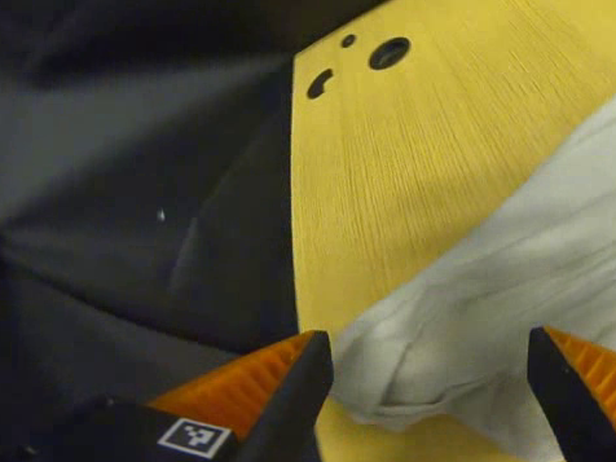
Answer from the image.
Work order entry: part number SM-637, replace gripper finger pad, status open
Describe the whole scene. A gripper with two fingers reaches towards a crumpled, pale grey cloth lying on a yellow wood-grain surface. Dark material fills the left side of the view, and a few dark round or curved marks are visible on the surface near the top.
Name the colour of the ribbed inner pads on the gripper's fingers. Orange
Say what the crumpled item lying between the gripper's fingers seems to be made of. Fabric
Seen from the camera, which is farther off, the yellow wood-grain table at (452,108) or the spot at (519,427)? It's the yellow wood-grain table at (452,108).
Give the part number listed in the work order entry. SM-637
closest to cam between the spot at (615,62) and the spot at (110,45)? The spot at (615,62) is in front.
